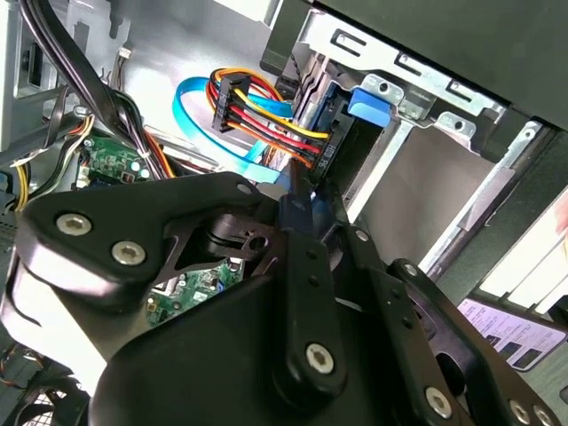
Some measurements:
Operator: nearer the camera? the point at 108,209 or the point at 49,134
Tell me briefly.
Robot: That would be the point at 108,209.
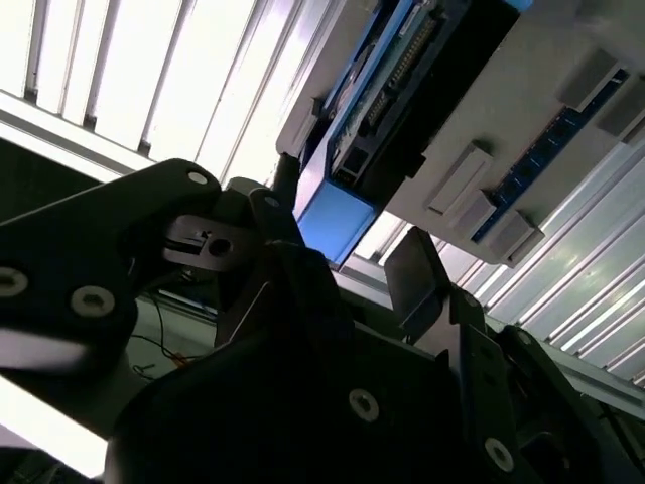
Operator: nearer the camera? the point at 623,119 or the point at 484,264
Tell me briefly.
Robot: That would be the point at 623,119.
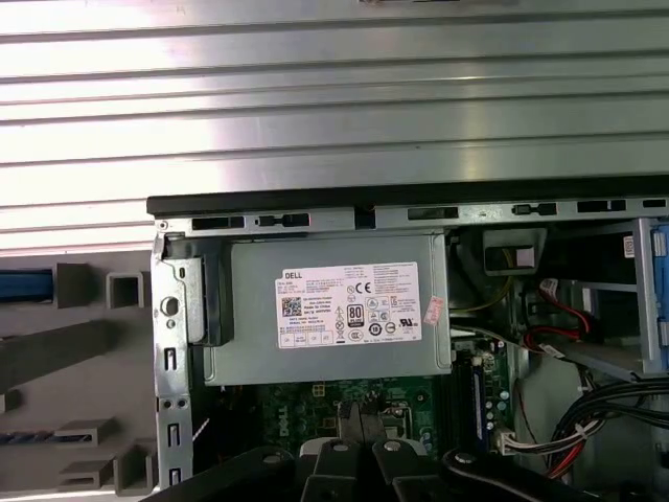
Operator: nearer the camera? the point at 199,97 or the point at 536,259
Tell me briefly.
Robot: That would be the point at 536,259.
